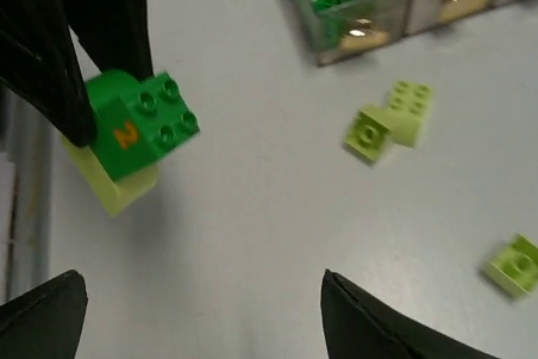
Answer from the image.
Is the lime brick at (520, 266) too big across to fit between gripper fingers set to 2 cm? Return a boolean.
True

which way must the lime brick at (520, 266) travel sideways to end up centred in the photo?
left

